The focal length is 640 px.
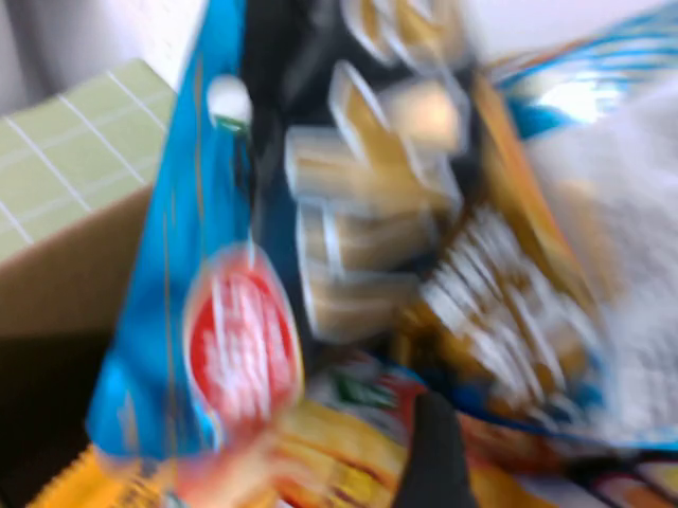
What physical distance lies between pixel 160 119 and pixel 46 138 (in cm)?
7.6

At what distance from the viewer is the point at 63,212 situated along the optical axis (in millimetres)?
405

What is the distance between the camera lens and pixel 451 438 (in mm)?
96

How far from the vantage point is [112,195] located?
0.417m

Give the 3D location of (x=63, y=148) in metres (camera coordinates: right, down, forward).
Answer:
(-0.182, -0.079, 0.431)

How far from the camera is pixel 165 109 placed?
46.4 centimetres

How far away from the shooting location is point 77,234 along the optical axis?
0.259 meters

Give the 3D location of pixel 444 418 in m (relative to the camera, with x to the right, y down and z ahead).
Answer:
(0.017, 0.024, 0.102)

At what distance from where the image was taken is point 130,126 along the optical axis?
0.452 meters

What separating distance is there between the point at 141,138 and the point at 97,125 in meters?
0.030

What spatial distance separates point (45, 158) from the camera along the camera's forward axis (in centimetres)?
42.4

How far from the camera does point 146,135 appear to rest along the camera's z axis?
450mm

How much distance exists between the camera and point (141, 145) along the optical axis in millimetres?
445

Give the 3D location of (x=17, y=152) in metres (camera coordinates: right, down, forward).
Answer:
(-0.208, -0.075, 0.422)
